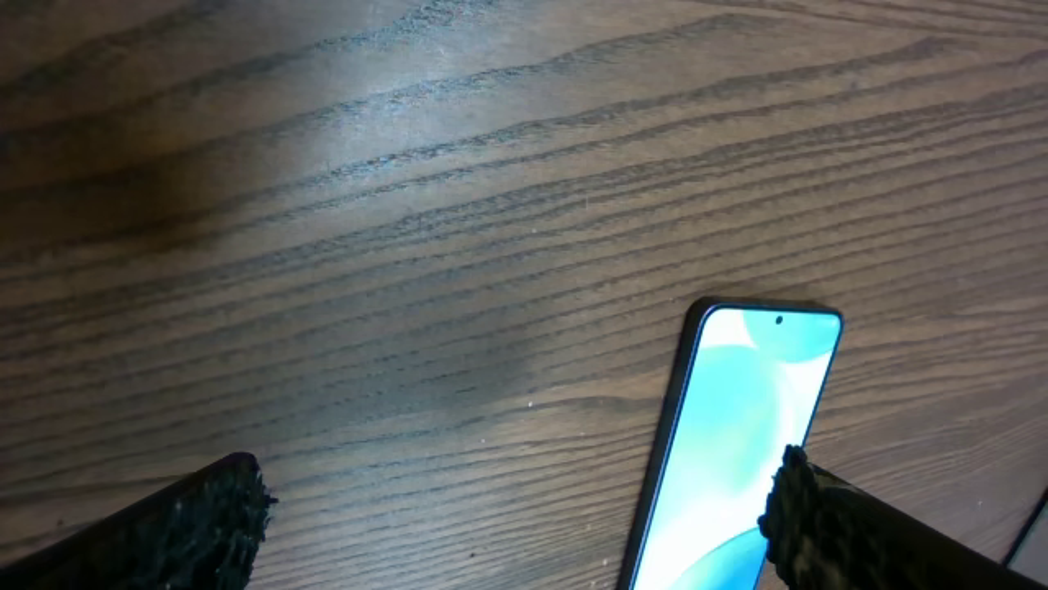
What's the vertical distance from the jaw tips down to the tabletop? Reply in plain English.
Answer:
I'd estimate 7.1 centimeters.
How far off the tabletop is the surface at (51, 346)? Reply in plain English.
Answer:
Its height is 0.0 centimeters.
